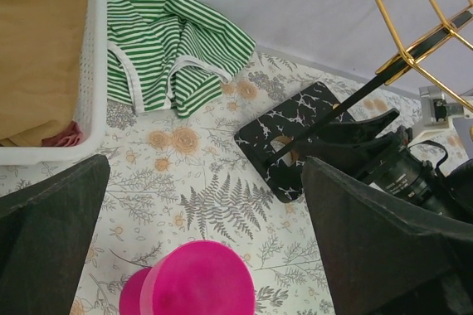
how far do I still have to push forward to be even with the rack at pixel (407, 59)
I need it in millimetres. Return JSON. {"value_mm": 137}
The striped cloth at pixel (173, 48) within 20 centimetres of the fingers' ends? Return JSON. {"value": false}
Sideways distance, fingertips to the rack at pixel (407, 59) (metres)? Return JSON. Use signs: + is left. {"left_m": -0.175}
